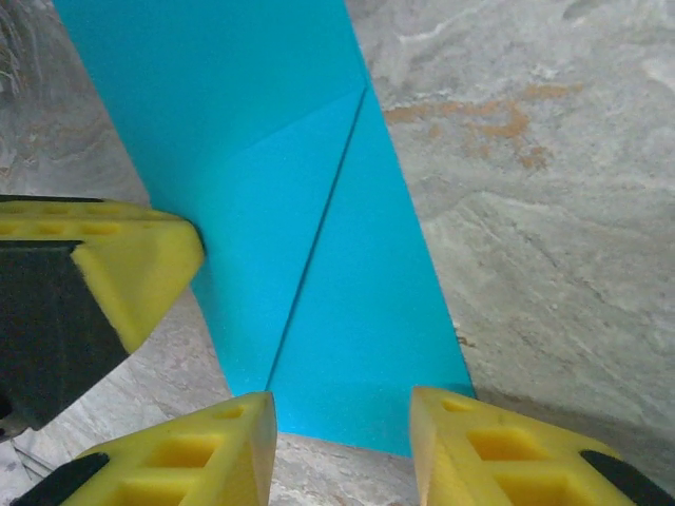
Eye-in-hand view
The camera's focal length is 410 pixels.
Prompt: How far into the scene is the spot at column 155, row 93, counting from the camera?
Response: 5.0 inches

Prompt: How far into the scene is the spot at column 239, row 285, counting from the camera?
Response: 5.3 inches

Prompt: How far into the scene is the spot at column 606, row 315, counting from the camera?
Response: 2.9 inches

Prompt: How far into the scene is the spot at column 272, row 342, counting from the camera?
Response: 5.4 inches

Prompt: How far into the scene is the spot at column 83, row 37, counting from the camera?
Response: 5.5 inches

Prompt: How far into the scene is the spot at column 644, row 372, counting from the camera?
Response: 2.9 inches

